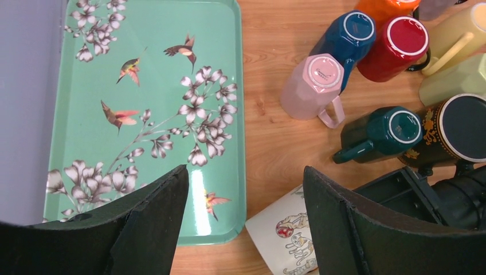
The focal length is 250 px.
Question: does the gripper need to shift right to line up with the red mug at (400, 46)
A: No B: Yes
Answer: B: Yes

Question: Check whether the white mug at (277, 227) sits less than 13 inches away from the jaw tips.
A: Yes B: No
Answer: A: Yes

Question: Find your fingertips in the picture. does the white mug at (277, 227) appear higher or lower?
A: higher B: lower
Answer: B: lower

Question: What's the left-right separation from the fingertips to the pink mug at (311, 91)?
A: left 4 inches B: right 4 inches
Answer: B: right 4 inches

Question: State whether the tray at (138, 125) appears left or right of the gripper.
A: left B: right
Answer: A: left

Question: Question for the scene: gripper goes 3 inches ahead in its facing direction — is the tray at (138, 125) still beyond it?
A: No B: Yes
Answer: B: Yes

